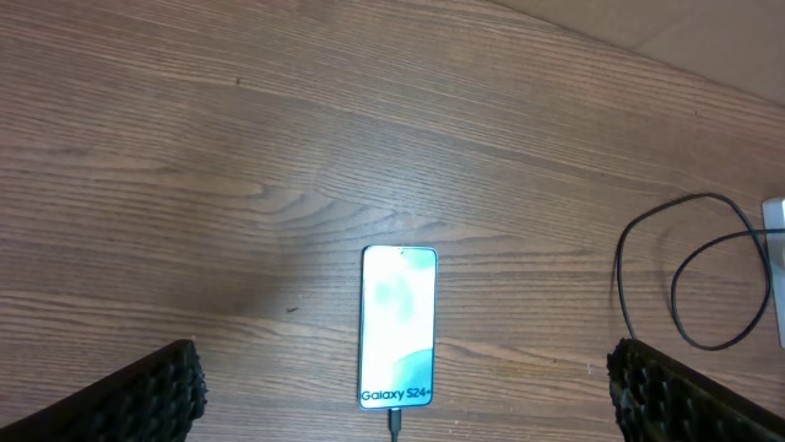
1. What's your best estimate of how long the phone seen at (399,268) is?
I'd guess 0.155 m.
